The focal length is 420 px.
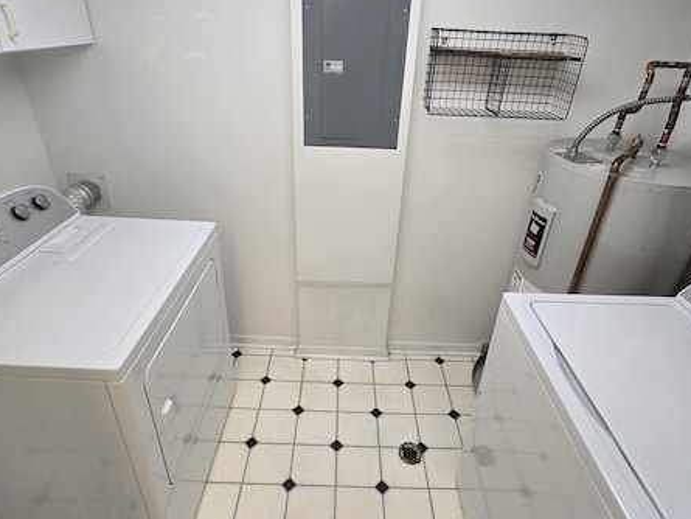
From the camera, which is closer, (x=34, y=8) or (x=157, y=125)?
(x=34, y=8)

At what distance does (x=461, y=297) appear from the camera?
2.31m

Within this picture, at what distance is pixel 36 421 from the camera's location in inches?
43.4

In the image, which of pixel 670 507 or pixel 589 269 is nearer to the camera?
pixel 670 507

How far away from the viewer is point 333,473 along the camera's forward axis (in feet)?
6.15

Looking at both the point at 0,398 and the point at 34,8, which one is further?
the point at 34,8

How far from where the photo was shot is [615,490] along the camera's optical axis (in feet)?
2.60

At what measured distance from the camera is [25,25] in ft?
4.27

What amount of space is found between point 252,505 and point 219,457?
0.27m

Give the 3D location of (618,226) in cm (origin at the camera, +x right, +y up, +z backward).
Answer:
(94, 12, -144)

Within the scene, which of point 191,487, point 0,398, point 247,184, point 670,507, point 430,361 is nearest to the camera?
point 670,507

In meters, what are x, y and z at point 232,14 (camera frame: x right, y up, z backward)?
(-0.46, 0.99, -1.60)

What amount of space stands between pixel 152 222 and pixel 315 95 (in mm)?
844

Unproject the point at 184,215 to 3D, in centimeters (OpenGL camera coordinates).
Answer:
(-81, 23, -206)

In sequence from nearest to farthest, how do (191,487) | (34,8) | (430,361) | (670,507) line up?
(670,507) < (34,8) < (191,487) < (430,361)

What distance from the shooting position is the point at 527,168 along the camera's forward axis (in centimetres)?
191

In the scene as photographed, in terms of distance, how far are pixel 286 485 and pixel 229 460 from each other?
0.29 metres

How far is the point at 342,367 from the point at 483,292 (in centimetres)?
89

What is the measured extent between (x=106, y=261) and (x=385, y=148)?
46.4 inches

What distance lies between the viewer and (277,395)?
222 cm

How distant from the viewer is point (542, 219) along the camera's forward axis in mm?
1663

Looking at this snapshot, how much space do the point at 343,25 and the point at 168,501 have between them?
1.78m

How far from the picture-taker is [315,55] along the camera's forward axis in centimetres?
160
